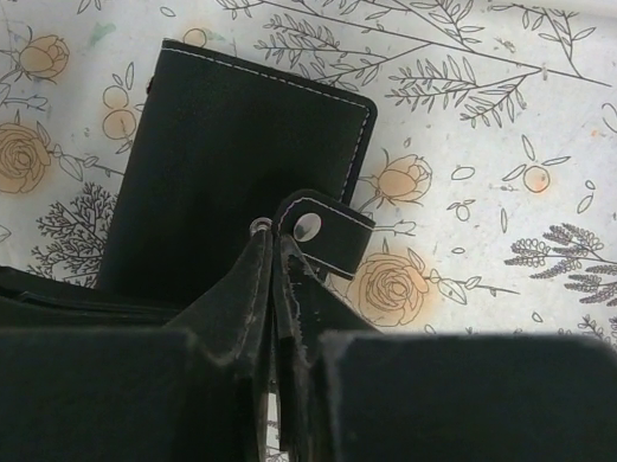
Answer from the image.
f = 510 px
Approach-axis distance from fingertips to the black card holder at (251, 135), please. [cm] Roughly 3.8 cm ahead of the tips.
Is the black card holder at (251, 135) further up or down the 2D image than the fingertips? In the 2D image, the black card holder at (251, 135) appears further up.
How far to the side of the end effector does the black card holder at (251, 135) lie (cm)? 0.7 cm left, roughly.
